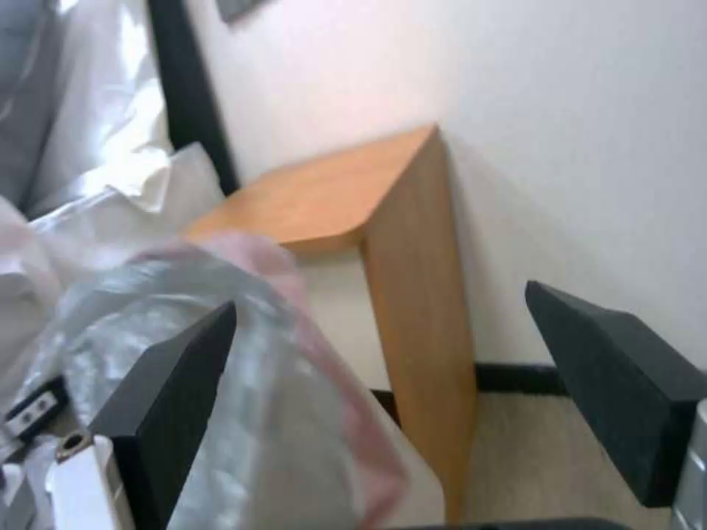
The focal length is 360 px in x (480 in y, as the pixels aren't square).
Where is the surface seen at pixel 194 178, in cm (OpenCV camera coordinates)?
(-33.1, -13.5, 73.6)

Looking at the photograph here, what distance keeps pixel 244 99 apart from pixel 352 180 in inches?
15.50

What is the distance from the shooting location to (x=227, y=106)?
782 millimetres

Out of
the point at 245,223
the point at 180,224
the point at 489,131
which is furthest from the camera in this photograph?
the point at 180,224

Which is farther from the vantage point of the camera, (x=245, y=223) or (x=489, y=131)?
(x=489, y=131)

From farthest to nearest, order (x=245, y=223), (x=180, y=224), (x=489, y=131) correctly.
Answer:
1. (x=180, y=224)
2. (x=489, y=131)
3. (x=245, y=223)

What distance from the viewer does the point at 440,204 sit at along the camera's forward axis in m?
0.587

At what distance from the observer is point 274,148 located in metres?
0.772

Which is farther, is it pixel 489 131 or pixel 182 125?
pixel 182 125

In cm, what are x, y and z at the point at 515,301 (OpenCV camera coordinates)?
(30.1, 5.0, 67.1)

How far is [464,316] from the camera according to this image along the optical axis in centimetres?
69.3

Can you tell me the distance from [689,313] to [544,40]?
1.290 feet

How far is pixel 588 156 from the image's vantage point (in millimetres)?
537

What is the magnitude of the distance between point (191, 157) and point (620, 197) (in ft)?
2.544

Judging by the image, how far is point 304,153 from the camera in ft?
2.440

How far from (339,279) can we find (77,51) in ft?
1.985

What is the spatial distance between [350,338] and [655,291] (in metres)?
0.505

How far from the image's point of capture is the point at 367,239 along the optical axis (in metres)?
0.363

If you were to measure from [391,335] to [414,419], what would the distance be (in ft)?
0.353

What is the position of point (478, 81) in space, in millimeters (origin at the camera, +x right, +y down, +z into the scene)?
(194, -218, 564)

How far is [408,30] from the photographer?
1.902 feet

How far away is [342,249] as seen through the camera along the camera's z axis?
357 millimetres

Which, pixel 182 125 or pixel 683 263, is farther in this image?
pixel 182 125
